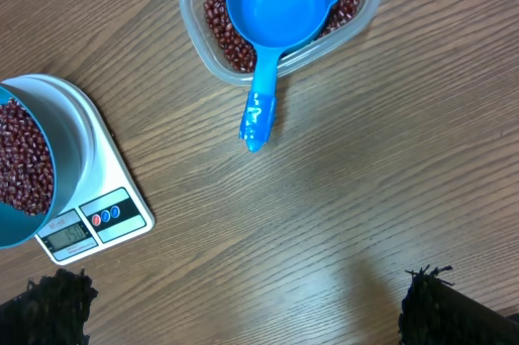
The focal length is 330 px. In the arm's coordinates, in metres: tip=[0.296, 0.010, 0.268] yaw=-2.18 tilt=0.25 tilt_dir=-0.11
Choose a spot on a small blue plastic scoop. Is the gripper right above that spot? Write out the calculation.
Small blue plastic scoop: at (278, 18)
Where the gripper would land: (281, 151)
Error right in the image ≈ -0.004 m
Error up in the image ≈ 0.129 m
Image right, in the arm's axes = (cos(yaw), sin(yaw)) = (cos(-2.18), sin(-2.18)) = (-0.572, -0.820)
Image up, in the arm's axes = (-sin(yaw), cos(yaw)) = (0.820, -0.572)
Move = error right × image right + error up × image up = -0.004 × (-0.572, -0.820) + 0.129 × (0.820, -0.572) = (0.108, -0.071) m
Goal = tip + move = (0.296, 0.010) + (0.108, -0.071) = (0.404, -0.061) m
Distance to move = √(0.108² + (-0.071)²) = 0.129 m
Lined up (within 0.02 m)? 0.129 ≥ 0.02, so no
